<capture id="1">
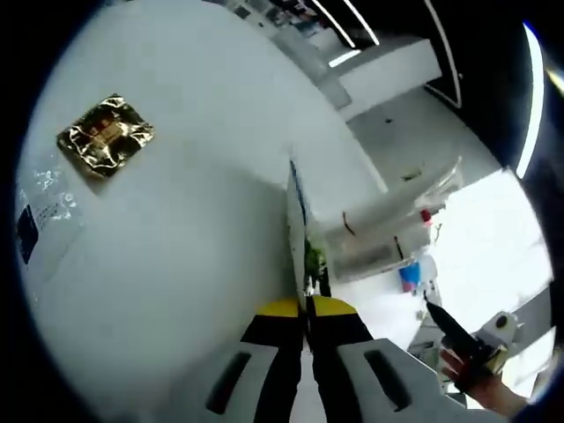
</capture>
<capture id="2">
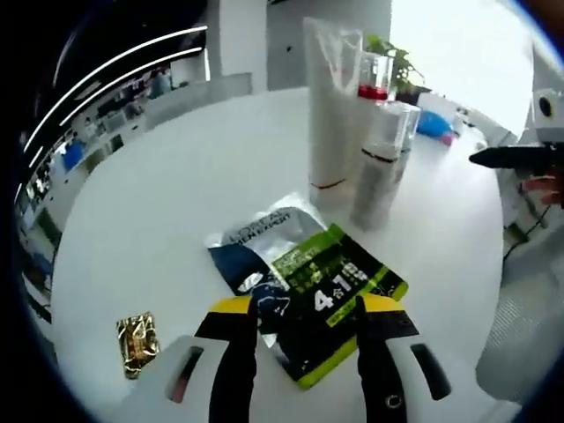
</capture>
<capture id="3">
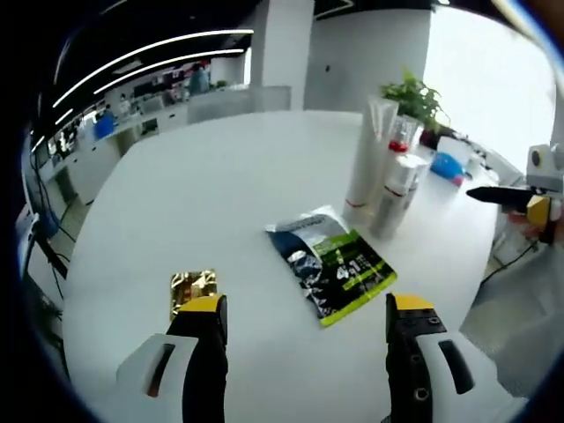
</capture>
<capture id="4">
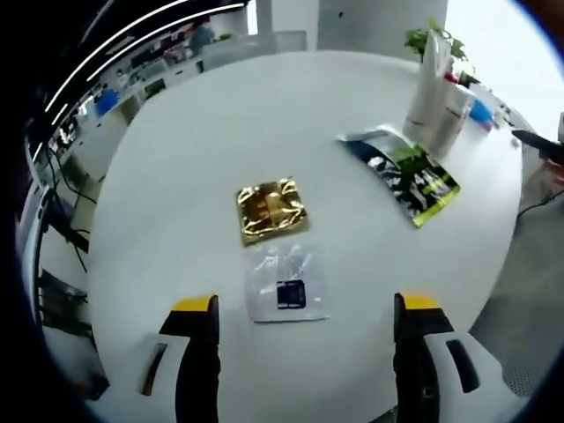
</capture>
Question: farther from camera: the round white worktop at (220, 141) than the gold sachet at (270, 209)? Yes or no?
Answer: yes

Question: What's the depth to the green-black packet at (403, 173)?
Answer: 19.6 centimetres

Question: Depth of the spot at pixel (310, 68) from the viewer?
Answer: 47.0 centimetres

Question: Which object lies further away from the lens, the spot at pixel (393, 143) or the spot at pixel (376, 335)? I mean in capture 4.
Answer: the spot at pixel (393, 143)

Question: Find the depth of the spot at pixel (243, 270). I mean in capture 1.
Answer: 11.9 centimetres

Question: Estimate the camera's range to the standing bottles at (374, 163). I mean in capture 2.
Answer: 13.2 centimetres

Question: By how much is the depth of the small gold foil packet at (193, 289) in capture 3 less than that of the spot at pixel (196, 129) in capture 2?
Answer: 27.7 centimetres

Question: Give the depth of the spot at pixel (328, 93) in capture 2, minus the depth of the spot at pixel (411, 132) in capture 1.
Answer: -221.4 centimetres

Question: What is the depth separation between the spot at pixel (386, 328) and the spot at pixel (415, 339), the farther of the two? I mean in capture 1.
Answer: 113.1 centimetres

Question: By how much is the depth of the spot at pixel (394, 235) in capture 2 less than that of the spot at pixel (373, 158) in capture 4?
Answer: 3.4 centimetres

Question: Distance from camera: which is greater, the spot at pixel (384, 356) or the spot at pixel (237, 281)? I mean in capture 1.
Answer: the spot at pixel (237, 281)

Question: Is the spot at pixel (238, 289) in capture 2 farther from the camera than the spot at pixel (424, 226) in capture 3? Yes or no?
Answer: no

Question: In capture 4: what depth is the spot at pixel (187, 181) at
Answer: 20.4 centimetres

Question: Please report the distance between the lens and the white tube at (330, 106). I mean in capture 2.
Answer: 12.1 centimetres

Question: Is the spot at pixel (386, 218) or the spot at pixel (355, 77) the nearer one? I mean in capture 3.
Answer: the spot at pixel (386, 218)

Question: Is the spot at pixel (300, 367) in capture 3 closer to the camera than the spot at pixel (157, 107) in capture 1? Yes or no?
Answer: no

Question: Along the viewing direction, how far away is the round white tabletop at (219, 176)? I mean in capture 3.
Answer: 36.4 centimetres

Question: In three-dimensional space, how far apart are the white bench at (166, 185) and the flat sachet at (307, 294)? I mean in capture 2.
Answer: 27.7 centimetres

